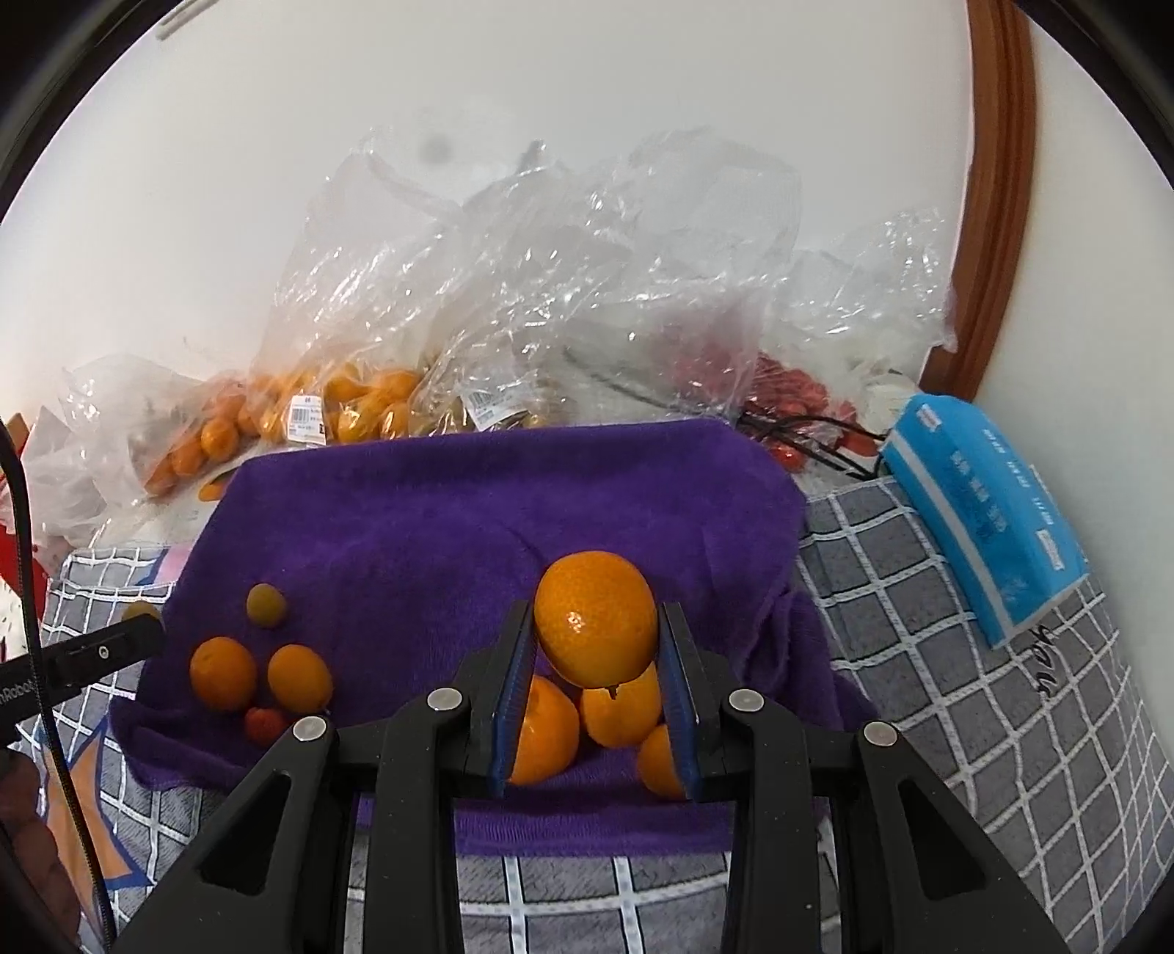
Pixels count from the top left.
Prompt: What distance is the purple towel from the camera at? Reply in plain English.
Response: The camera is 23 cm from the purple towel.

